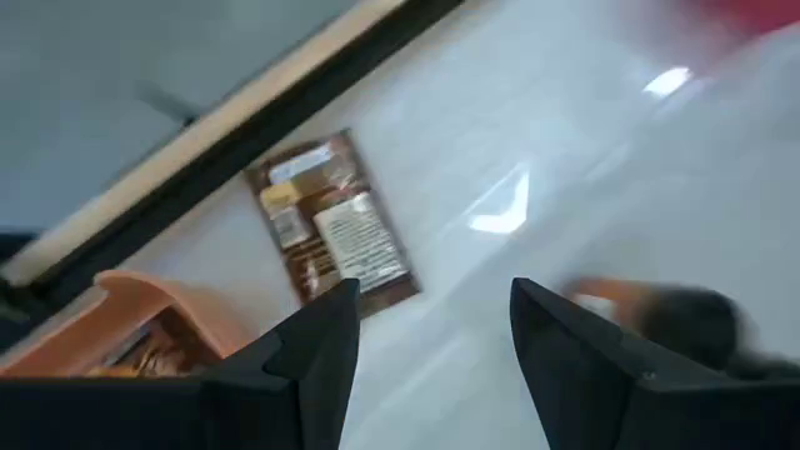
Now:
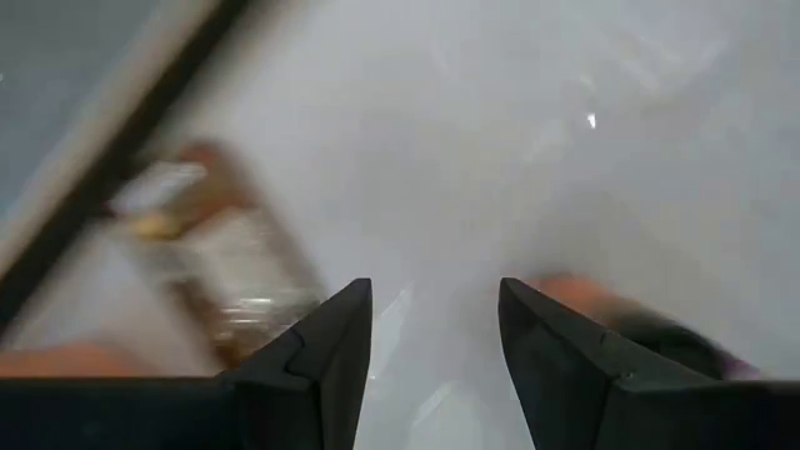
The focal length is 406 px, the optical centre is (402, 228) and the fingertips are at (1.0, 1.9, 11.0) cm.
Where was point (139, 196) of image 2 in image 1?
[274, 168]
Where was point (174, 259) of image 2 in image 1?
[290, 223]
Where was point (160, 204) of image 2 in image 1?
[289, 176]
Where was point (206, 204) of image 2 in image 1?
[326, 182]
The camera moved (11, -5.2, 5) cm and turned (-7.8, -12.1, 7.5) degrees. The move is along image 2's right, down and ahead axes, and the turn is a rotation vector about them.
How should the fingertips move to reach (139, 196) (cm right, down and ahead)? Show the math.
Same point in image 1: (274, 168)
Lens distortion: small
Corrected for the turn = (274, 168) rotated by (7.8, 12.1, -7.5) degrees = (351, 126)
Shift in x = 351 − 139 = 212 px
Pixels from centre = 351 − 402 = -51 px
Depth = (focal length × move right − pixels from centre × move ahead) ÷ shift = (406 × 11 − (-51) × 5) ÷ 212 = (4466 − (-255)) ÷ 212 = 4721 ÷ 212 = 22.3 cm
Right of the camera ≈ -14.6 cm
Down from the camera ≈ -1.8 cm
From the fingertips = (right, down, depth) − fingertips = (-14.6, -1.8, 22.3) − (1.0, 1.9, 11.0) = (-15.6, -3.7, 11.3) cm
Would the fingertips close on that exact spot? no
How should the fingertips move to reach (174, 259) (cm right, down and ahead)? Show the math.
Same point in image 1: (290, 223)
Lens distortion: small
Corrected for the turn = (290, 223) rotated by (7.8, 12.1, -7.5) degrees = (374, 177)
Shift in x = 374 − 174 = 200 px
Pixels from centre = 374 − 402 = -28 px
Depth = (focal length × move right − pixels from centre × move ahead) ÷ shift = (406 × 11 − (-28) × 5) ÷ 200 = (4466 − (-140)) ÷ 200 = 4606 ÷ 200 = 23.0 cm
Right of the camera = (x − centre x) × depth ÷ focal length = (174 − 402) × 23.0 ÷ 406 = -12.9 cm
Down from the camera = (y − centre y) × depth ÷ focal length = (259 − 228) × 23.0 ÷ 406 = 1.8 cm
From the fingertips = (right, down, depth) − fingertips = (-12.9, 1.8, 23.0) − (1.0, 1.9, 11.0) = (-13.9, -0.1, 12.0) cm
Would the fingertips close on that exact spot? no
